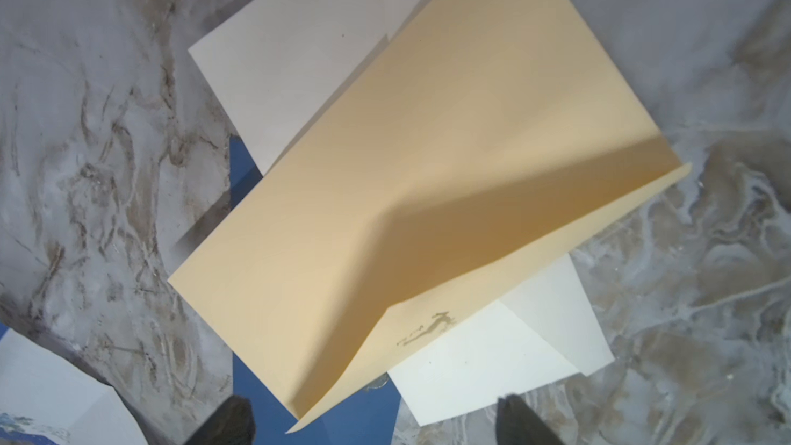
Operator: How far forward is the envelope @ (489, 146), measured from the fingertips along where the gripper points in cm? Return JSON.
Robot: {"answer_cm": 7.9}
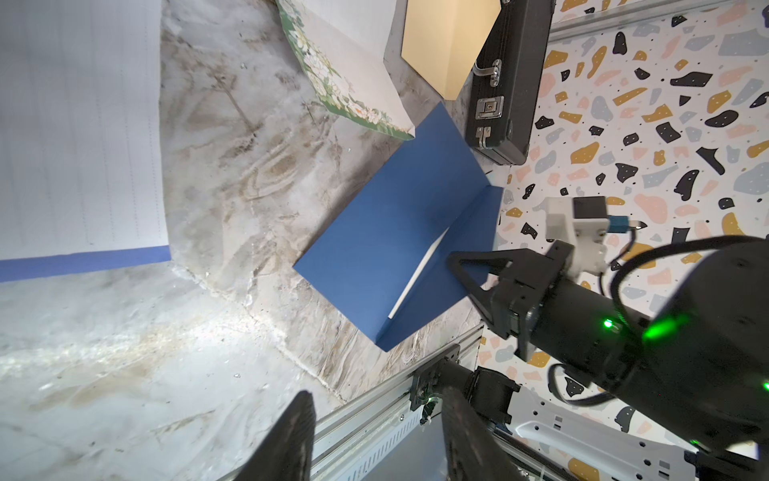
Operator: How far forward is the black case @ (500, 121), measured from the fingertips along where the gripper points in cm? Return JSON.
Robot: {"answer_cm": 38.5}
